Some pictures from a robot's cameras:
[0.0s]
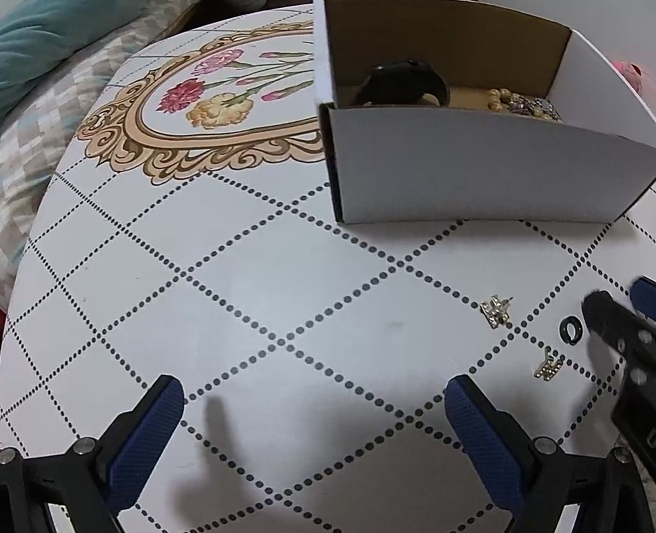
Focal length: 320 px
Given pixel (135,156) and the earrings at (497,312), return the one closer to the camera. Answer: earrings at (497,312)
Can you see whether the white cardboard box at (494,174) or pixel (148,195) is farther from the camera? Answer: pixel (148,195)
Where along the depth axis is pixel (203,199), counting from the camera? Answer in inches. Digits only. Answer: 6.6
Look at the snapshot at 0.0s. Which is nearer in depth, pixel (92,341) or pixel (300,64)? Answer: pixel (92,341)
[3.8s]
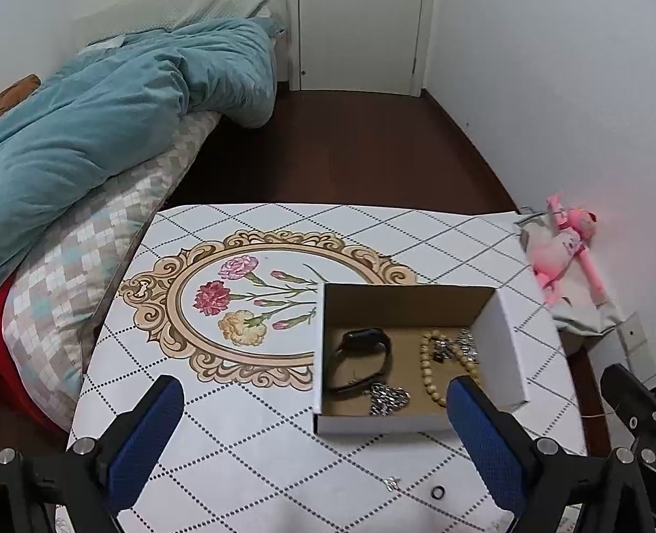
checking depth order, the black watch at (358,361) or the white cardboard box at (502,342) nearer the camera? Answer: white cardboard box
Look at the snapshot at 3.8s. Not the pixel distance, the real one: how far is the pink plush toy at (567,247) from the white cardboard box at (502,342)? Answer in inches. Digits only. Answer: 25.2
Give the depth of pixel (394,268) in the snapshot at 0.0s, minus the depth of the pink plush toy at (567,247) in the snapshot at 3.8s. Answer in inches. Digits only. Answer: -21.2
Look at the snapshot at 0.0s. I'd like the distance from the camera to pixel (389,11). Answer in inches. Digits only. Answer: 5.6
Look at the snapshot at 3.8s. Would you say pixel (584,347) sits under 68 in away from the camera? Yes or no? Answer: yes
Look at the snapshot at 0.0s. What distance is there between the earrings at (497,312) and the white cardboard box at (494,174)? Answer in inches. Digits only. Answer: 2.3
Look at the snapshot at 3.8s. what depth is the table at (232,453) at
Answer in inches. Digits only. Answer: 9.4
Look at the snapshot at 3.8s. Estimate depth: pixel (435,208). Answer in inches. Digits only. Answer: 46.5
